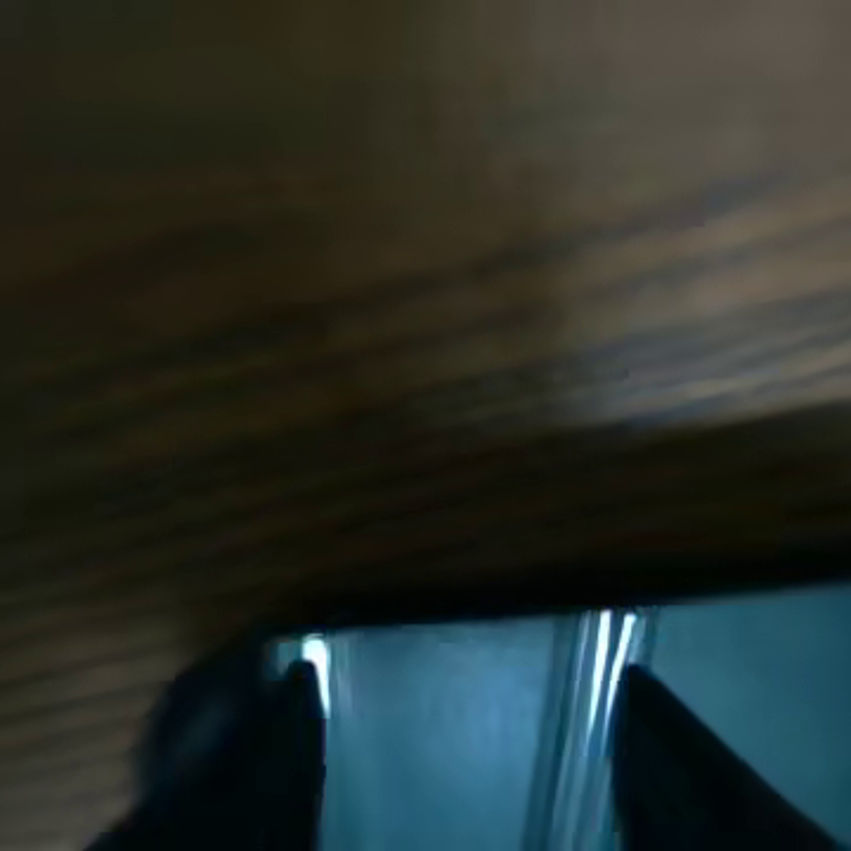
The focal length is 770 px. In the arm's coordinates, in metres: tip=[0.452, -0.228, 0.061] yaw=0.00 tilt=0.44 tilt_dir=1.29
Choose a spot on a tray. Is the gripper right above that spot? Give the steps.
Tray: pixel (830, 686)
Going straight down, the gripper lands at: (444, 591)
Error right in the image ≈ 0.082 m
Error up in the image ≈ -0.021 m
Image right, in the arm's axes = (cos(yaw), sin(yaw)) = (cos(0.00), sin(0.00)) = (1.000, 0.000)
Image up, in the arm's axes = (-sin(yaw), cos(yaw)) = (0.000, 1.000)
Move = error right × image right + error up × image up = 0.082 × (1.000, 0.000) + (-0.021) × (0.000, 1.000) = (0.082, -0.021) m
New position = tip + move = (0.452, -0.228) + (0.082, -0.021) = (0.534, -0.249) m
Length of the move = √(0.082² + (-0.021)²) = 0.085 m
Lined up (within 0.02 m)? 0.085 ≥ 0.02, so no
